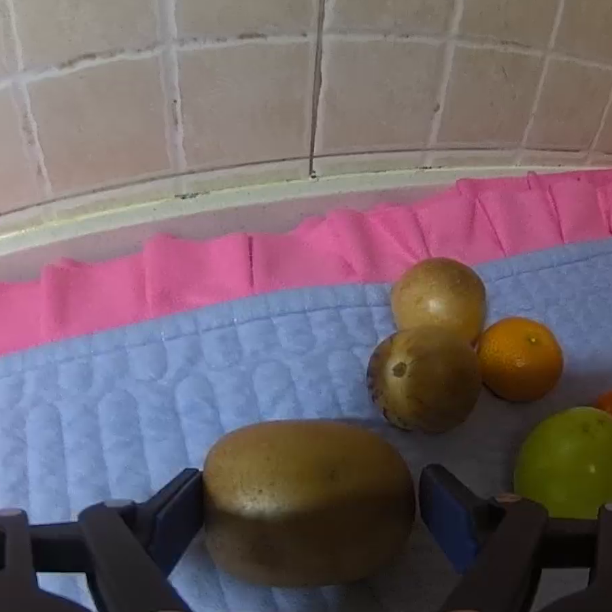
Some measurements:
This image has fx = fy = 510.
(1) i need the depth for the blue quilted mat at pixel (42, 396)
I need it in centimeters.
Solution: Around 18.8cm.
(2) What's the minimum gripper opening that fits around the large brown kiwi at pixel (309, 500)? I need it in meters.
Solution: Around 0.059m across.
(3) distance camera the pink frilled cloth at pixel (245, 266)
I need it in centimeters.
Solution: Depth: 23.3cm.
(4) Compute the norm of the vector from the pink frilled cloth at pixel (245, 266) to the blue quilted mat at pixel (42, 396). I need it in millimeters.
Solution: Somewhere around 109mm.
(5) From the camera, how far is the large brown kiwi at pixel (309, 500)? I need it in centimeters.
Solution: Close to 12.8cm.
